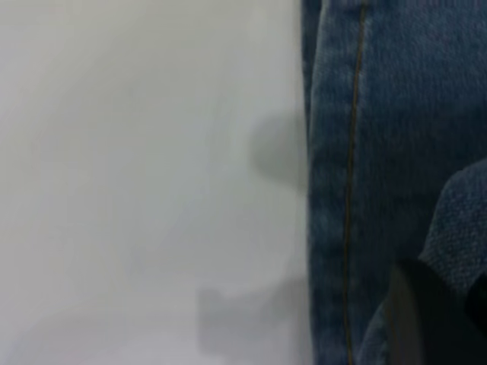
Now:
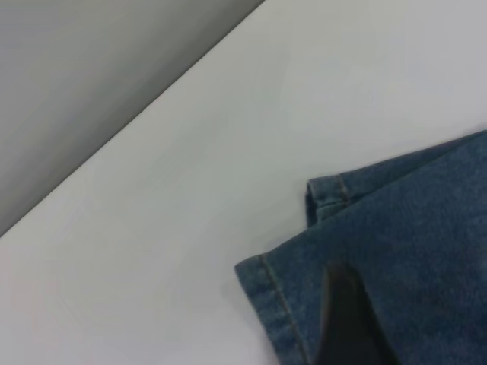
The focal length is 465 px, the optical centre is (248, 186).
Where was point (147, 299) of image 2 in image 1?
[59, 119]
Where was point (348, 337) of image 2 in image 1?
on the gripper
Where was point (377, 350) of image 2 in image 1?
on the gripper
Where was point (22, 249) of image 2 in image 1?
out of view
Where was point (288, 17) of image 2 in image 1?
out of view
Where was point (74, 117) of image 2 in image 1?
out of view
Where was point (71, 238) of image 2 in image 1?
out of view
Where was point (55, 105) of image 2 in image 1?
out of view
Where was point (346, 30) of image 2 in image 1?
out of view
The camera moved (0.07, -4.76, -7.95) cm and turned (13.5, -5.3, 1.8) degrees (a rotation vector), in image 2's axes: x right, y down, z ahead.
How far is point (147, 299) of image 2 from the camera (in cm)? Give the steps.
Match in image 1: (59, 119)
Lens distortion: small
With the camera's turn undone = (59, 119) rotated by (-13.5, 5.3, -1.8) degrees = (108, 235)
Shift in y = 235 − 299 = -64 px
Pixels from centre = 235 − 186 = 49 px
Depth = (focal length × move down − pixels from centre × move ahead) / shift = (465 × (-4.76) − 49 × (-7.95)) / (-64) = (-2213.4 − (-389.55)) / (-64) = -1823.85 / (-64) = 28.5 cm
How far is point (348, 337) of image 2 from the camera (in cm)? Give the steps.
Match in image 1: it moves with the camera, so can't triangulate
Depth ≈ 8.9 cm
